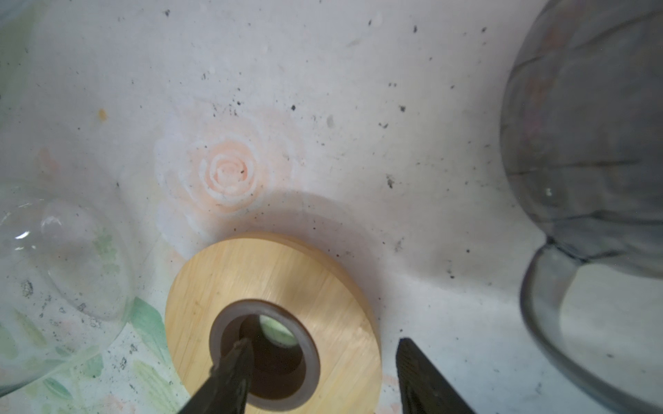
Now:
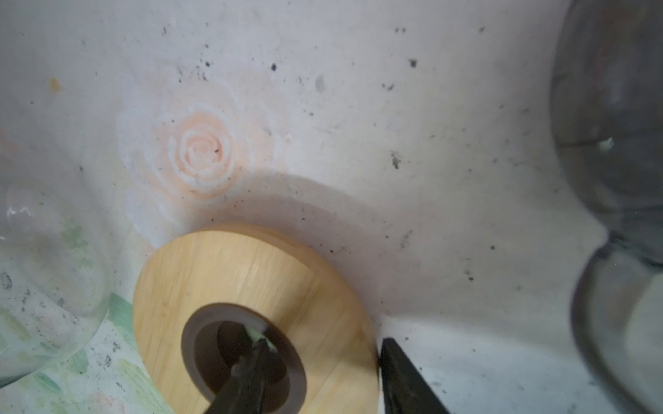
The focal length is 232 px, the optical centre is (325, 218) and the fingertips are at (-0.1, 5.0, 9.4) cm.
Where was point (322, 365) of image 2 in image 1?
[334, 349]
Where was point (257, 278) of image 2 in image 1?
[279, 276]
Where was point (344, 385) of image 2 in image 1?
[352, 366]
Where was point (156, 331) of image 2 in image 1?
[186, 328]
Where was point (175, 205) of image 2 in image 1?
[202, 216]
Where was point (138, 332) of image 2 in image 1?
[169, 330]
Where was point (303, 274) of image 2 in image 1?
[318, 271]
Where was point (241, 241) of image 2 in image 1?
[267, 246]
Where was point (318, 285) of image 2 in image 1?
[331, 280]
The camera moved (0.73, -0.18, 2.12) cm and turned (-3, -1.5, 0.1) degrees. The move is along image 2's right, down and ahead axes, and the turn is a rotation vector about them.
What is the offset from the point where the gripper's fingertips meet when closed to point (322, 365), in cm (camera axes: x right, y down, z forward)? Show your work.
Match in image 1: (334, 349)
Lens distortion: small
Without the rotation = (334, 349) rotated by (3, 1.5, -0.1) degrees = (340, 334)
Parallax in y = 334 - 365 = -31 px
Pixels from centre = 334 - 218 = 116 px
Depth = (focal length * move down - pixels from centre * move ahead) / parallax = (232 * (-0.18) - 116 * 2.12) / (-31) = (-41.76 - 245.92) / (-31) = -287.68 / (-31) = 9.3 cm
Right of the camera ~ -0.1 cm
Down from the camera ~ 5.5 cm
Offset = (right, down, depth) - fingertips = (-0.1, 5.5, 9.3) - (-0.1, 5.0, 9.4) = (0.0, 0.5, -0.1) cm
Between the fingers? yes
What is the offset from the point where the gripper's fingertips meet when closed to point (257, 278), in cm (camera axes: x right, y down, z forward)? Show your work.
Match in image 1: (279, 276)
Lens distortion: small
Without the rotation = (279, 276) rotated by (3, 1.5, -0.1) degrees = (286, 263)
Parallax in x = 286 - 257 = 29 px
Pixels from centre = 286 - 325 = -39 px
Depth = (focal length * move right - pixels from centre * move ahead) / parallax = (232 * 0.73 - (-39) * 2.12) / 29 = (169.36 - (-82.68)) / 29 = 252.04 / 29 = 8.7 cm
Right of the camera ~ -2.5 cm
Down from the camera ~ 2.1 cm
Offset = (right, down, depth) - fingertips = (-2.5, 2.1, 8.7) - (-0.1, 5.0, 9.4) = (-2.4, -2.9, -0.7) cm
Between the fingers? no
